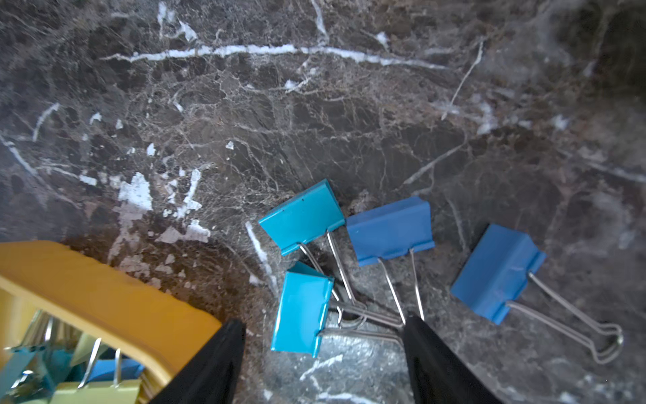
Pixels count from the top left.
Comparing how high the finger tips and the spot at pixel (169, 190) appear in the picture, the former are lower.
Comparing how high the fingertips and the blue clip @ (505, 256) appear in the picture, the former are lower.
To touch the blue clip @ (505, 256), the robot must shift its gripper 4.2 inches right, 0.1 inches up and 1.7 inches forward.
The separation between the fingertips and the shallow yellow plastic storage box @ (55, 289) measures 6.5 inches.
